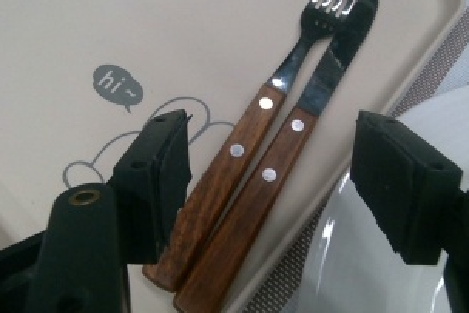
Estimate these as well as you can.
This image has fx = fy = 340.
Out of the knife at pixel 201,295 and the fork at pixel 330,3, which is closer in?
knife

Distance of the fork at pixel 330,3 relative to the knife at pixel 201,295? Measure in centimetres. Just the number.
16

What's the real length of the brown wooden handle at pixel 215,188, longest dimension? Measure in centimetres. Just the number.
10

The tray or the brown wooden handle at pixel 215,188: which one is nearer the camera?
brown wooden handle

